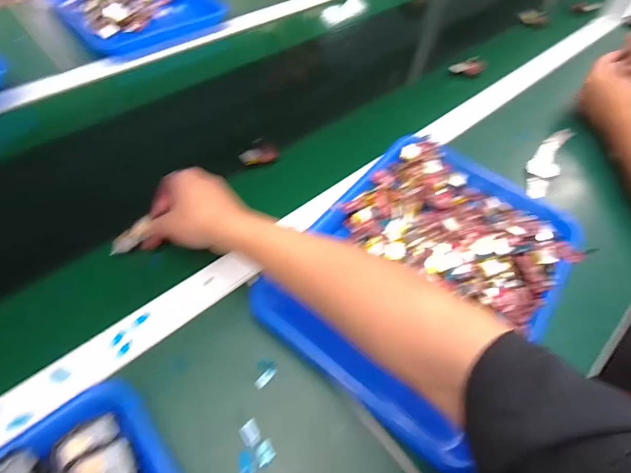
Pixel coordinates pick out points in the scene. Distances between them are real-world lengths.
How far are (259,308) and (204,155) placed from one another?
67.2cm

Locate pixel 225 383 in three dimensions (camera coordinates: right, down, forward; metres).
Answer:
(-0.081, 0.131, 0.369)

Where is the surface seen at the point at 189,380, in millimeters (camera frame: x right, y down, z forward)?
(-112, 126, 361)

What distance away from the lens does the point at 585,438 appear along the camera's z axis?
0.637 feet

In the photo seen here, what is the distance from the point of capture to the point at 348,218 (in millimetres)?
454

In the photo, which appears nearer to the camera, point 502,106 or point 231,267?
point 231,267

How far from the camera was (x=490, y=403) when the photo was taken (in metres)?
0.233

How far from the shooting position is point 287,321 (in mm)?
372

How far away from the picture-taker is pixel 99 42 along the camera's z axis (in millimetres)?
638

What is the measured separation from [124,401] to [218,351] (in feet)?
0.278

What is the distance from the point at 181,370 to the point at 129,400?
45 millimetres

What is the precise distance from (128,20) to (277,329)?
24.52 inches

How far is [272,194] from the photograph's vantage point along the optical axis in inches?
27.56

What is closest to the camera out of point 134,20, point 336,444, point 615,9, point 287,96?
point 336,444

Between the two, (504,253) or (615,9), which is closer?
(504,253)

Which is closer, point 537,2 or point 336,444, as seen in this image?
point 336,444

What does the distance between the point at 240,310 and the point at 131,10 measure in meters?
0.600

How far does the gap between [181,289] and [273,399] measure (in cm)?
14.4

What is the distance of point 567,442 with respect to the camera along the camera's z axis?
0.646 feet

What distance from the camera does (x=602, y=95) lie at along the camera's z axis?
54.8cm

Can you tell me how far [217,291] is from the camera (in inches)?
16.24

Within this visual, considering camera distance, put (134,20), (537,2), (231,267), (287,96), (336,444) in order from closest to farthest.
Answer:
(336,444) < (231,267) < (134,20) < (287,96) < (537,2)

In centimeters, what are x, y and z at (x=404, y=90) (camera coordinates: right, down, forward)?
(16.0, -26.3, 67.8)
